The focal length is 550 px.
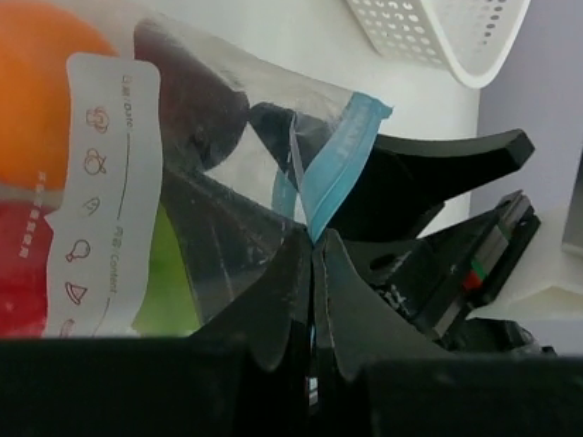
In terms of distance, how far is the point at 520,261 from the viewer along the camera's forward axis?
6.72 inches

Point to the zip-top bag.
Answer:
(112,188)

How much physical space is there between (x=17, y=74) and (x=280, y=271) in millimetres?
142

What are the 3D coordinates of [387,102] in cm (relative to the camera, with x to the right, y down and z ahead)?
(8.7, -10.6, 49.2)

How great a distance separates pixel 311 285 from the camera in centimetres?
10.6

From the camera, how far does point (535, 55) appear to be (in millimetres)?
629

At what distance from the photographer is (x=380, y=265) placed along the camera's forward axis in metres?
0.159

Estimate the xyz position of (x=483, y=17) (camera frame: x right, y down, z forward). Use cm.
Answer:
(17.8, -18.6, 49.0)

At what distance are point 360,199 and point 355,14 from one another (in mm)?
252

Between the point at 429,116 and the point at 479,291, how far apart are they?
41.8cm

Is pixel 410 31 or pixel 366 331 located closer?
pixel 366 331

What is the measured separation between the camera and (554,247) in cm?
16.1

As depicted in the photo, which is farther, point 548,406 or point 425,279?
point 425,279

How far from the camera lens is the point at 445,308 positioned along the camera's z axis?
0.496ft

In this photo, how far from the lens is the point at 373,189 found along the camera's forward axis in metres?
0.232

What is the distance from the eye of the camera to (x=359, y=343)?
7.6cm

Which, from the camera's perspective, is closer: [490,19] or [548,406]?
[548,406]

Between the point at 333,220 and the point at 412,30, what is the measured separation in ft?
0.695
